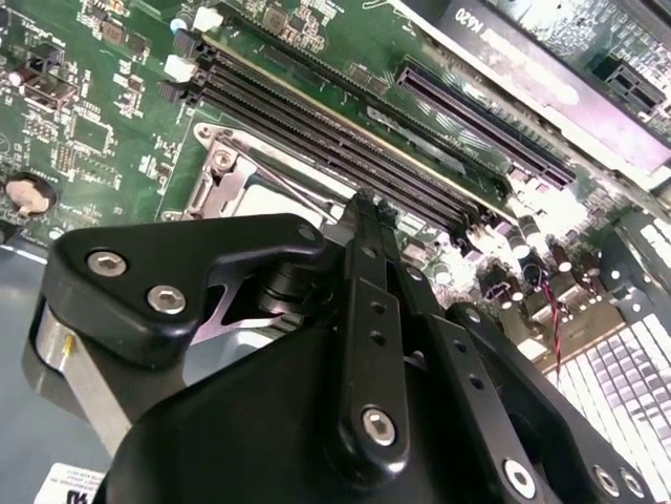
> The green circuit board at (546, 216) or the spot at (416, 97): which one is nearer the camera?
The spot at (416, 97) sits closer.
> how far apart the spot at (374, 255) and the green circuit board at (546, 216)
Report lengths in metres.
I get 0.122 metres.
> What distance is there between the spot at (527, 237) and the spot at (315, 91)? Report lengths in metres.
About 0.125 metres.
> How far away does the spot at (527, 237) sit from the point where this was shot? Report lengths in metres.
Somewhere near 0.201 metres.
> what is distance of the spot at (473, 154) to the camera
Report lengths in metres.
0.184 metres, roughly.
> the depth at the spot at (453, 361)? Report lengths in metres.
Depth: 0.084 metres.
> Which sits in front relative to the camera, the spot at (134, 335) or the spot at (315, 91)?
The spot at (134, 335) sits closer.
